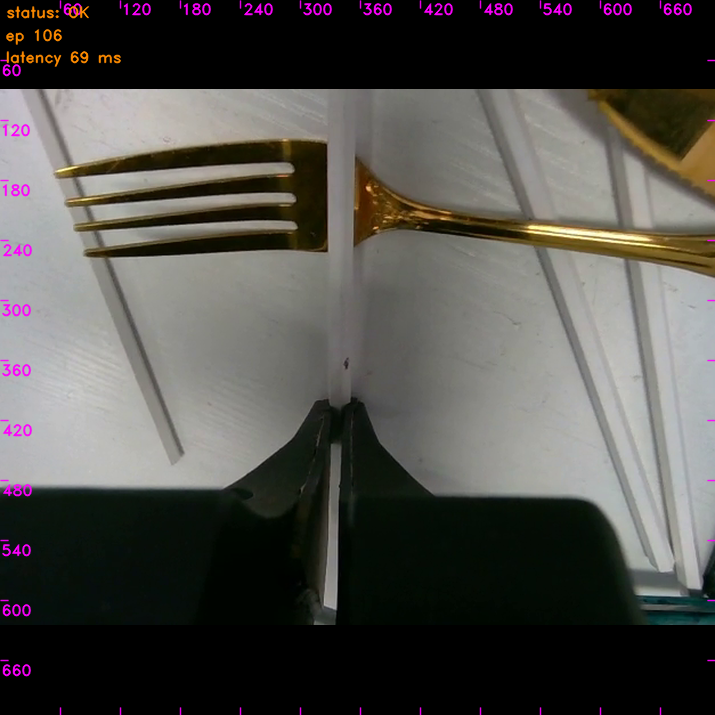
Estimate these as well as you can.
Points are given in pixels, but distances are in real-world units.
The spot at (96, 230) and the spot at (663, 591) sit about 0.236 meters from each other.
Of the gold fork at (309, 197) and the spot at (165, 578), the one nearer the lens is the spot at (165, 578).
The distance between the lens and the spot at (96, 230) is 0.126 meters.
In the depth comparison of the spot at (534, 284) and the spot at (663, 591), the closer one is the spot at (534, 284).
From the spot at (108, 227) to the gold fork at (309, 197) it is 0.059 meters.
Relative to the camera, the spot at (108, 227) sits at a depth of 0.124 meters.
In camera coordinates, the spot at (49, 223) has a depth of 0.127 meters.
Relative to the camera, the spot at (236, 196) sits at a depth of 0.113 meters.
